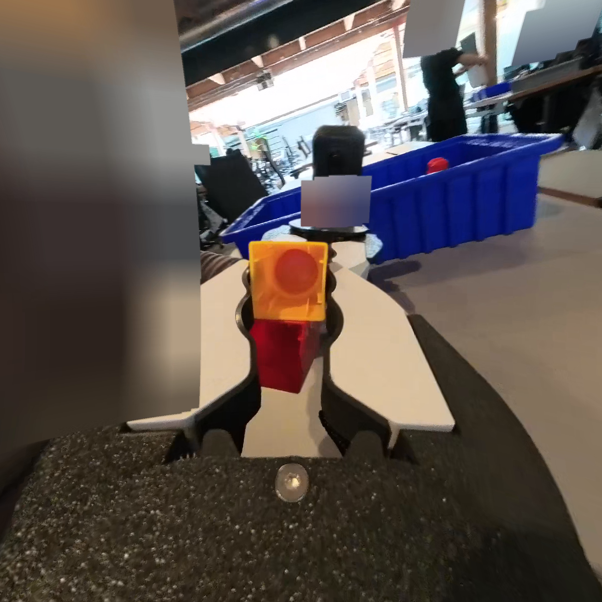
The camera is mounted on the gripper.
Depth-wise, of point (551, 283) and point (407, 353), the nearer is point (407, 353).
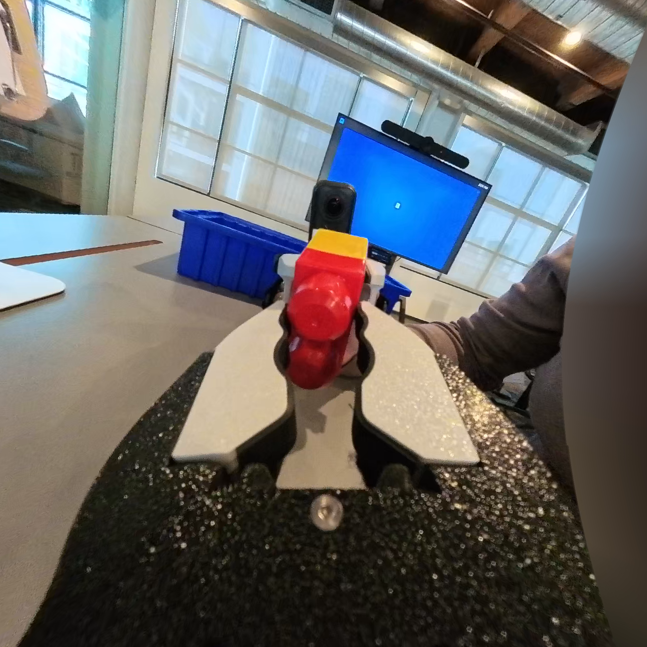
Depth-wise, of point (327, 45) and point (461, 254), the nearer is point (327, 45).
